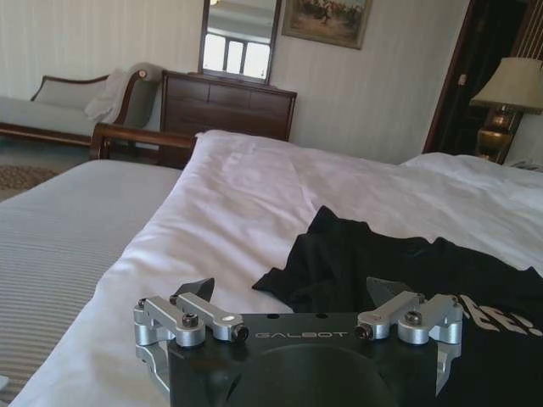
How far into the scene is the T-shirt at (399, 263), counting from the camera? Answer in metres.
Its depth is about 0.529 metres.

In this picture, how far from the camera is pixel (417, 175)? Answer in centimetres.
Close to 135.0 centimetres.

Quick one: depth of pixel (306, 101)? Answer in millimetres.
It's 3396 millimetres away.

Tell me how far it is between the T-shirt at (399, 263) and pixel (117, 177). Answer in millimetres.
Somewhere around 1076 millimetres.

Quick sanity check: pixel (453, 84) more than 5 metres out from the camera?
no

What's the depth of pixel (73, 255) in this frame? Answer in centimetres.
Estimated at 71.3 centimetres.

